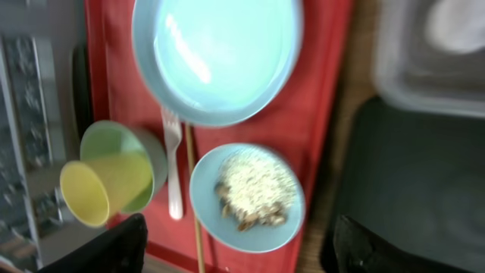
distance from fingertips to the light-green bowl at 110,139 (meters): 0.281
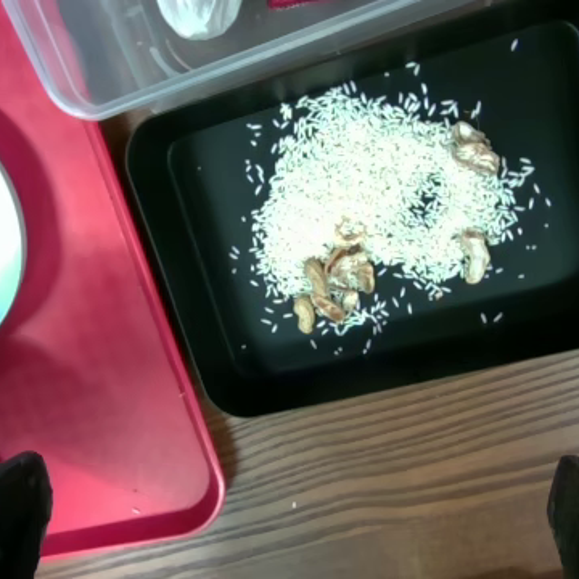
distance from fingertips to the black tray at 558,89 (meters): 0.284
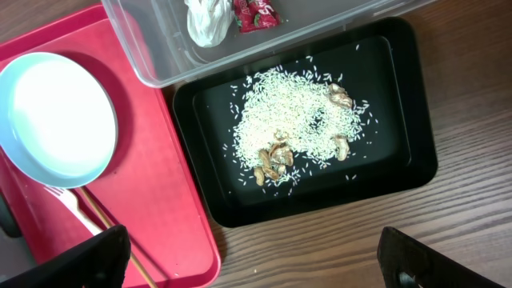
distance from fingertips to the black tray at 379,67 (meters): 0.283
